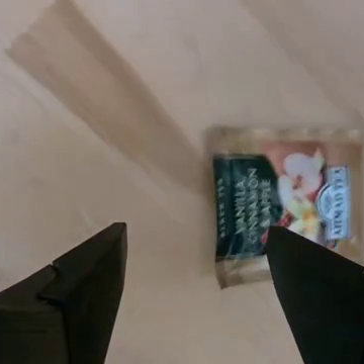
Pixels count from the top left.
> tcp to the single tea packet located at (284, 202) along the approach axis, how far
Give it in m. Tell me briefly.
Close to 0.037 meters.
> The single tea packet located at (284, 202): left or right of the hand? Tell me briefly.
Right.
